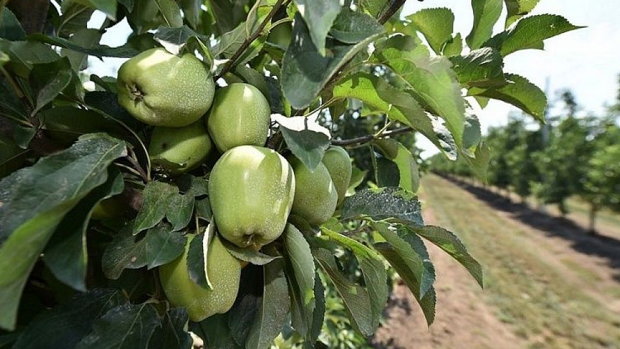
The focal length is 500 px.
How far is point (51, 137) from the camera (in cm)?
37.3
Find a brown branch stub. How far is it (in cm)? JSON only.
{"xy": [371, 137], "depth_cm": 48.4}
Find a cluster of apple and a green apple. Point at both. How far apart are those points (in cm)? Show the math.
Cluster of apple: pixel (236, 171), depth ≈ 35.0 cm
Green apple: pixel (251, 194), depth ≈ 34.1 cm
Gap across the image ≈ 2.0 cm
Depth gap = 35.0 − 34.1 = 0.9 cm
Distance = √(gap across the image² + depth gap²) = √(2.0² + 0.9²) = 2.2 cm
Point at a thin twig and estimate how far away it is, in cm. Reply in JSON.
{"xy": [251, 36], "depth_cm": 36.3}
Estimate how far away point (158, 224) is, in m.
0.356
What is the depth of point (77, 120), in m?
0.361
